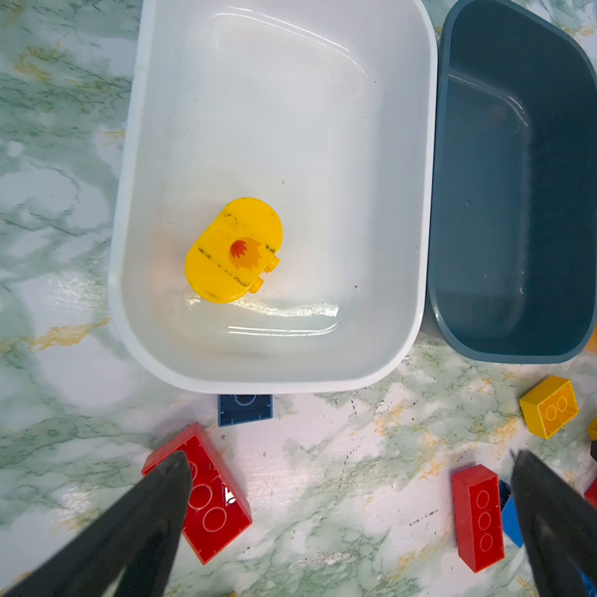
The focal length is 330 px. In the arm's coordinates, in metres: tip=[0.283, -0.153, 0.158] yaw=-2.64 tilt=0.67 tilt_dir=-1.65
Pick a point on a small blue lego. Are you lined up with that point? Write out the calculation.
Small blue lego: pixel (240, 407)
Where the gripper would land, going straight down: (279, 397)
Offset right in the image ≈ -0.014 m
Offset up in the image ≈ -0.014 m
Image right, in the arm's axes = (cos(yaw), sin(yaw)) = (cos(-2.64), sin(-2.64)) = (-0.877, -0.481)
Image up, in the arm's axes = (-sin(yaw), cos(yaw)) = (0.481, -0.877)
Move = offset right × image right + offset up × image up = -0.014 × (-0.877, -0.481) + (-0.014) × (0.481, -0.877) = (0.006, 0.019) m
New position = tip + move = (0.283, -0.153) + (0.006, 0.019) = (0.289, -0.134) m
Length of the move = √(0.006² + 0.019²) = 0.01992 m
Lined up (within 0.02 m)? 0.01992 < 0.02, so yes
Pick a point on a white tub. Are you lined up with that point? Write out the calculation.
White tub: pixel (283, 100)
Where the gripper would land, going straight down: (279, 397)
Offset right in the image ≈ 0.013 m
Offset up in the image ≈ 0.181 m
Image right, in the arm's axes = (cos(yaw), sin(yaw)) = (cos(-2.64), sin(-2.64)) = (-0.877, -0.481)
Image up, in the arm's axes = (-sin(yaw), cos(yaw)) = (0.481, -0.877)
Move = offset right × image right + offset up × image up = 0.013 × (-0.877, -0.481) + 0.181 × (0.481, -0.877) = (0.076, -0.165) m
New position = tip + move = (0.283, -0.153) + (0.076, -0.165) = (0.359, -0.318) m
Length of the move = √(0.076² + (-0.165)²) = 0.182 m
Lined up (within 0.02 m)? 0.182 ≥ 0.02, so no
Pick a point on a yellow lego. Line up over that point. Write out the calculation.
Yellow lego: pixel (548, 405)
Where the gripper would land, going straight down: (279, 397)
Offset right in the image ≈ 0.252 m
Offset up in the image ≈ -0.041 m
Image right, in the arm's axes = (cos(yaw), sin(yaw)) = (cos(-2.64), sin(-2.64)) = (-0.877, -0.481)
Image up, in the arm's axes = (-sin(yaw), cos(yaw)) = (0.481, -0.877)
Move = offset right × image right + offset up × image up = 0.252 × (-0.877, -0.481) + (-0.041) × (0.481, -0.877) = (-0.241, -0.085) m
New position = tip + move = (0.283, -0.153) + (-0.241, -0.085) = (0.042, -0.238) m
Length of the move = √((-0.241)² + (-0.085)²) = 0.256 m
Already lined up (within 0.02 m)? 0.256 ≥ 0.02, so no
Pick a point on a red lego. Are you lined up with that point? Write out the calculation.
Red lego: pixel (479, 531)
Where the gripper would land, going straight down: (279, 397)
Offset right in the image ≈ 0.171 m
Offset up in the image ≈ -0.126 m
Image right, in the arm's axes = (cos(yaw), sin(yaw)) = (cos(-2.64), sin(-2.64)) = (-0.877, -0.481)
Image up, in the arm's axes = (-sin(yaw), cos(yaw)) = (0.481, -0.877)
Move = offset right × image right + offset up × image up = 0.171 × (-0.877, -0.481) + (-0.126) × (0.481, -0.877) = (-0.211, 0.028) m
New position = tip + move = (0.283, -0.153) + (-0.211, 0.028) = (0.072, -0.125) m
Length of the move = √((-0.211)² + 0.028²) = 0.213 m
Lined up (within 0.02 m)? 0.213 ≥ 0.02, so no
